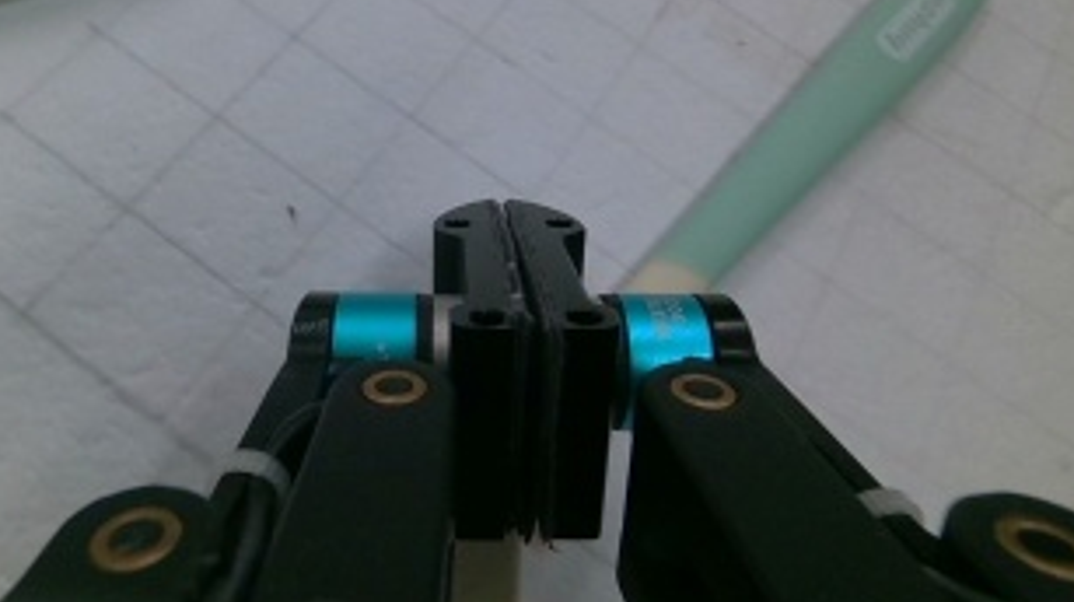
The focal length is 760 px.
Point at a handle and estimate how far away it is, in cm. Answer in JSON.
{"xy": [820, 110], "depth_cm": 13.9}
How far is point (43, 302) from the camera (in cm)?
10.4
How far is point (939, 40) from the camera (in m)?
0.150
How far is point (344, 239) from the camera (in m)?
0.114
